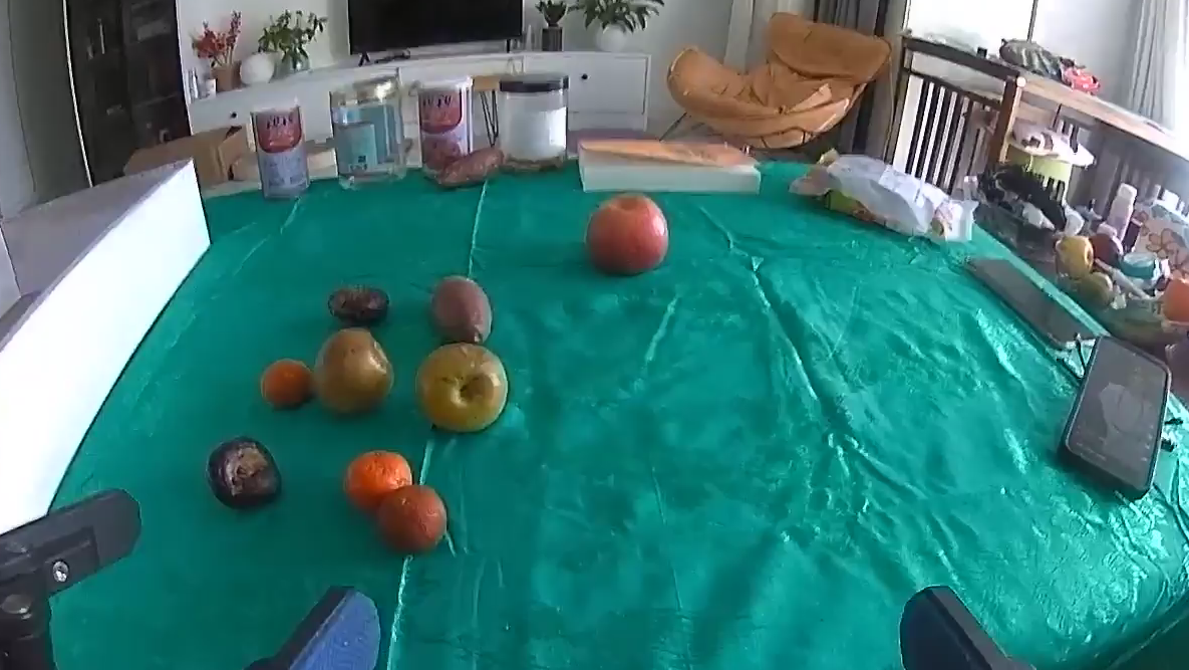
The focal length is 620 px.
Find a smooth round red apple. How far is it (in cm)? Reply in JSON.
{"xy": [629, 236], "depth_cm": 47.8}
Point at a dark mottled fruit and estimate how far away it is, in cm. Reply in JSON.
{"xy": [245, 476], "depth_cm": 27.6}
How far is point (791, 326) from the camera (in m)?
0.455
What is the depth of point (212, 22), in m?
2.121
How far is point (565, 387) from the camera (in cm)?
38.3
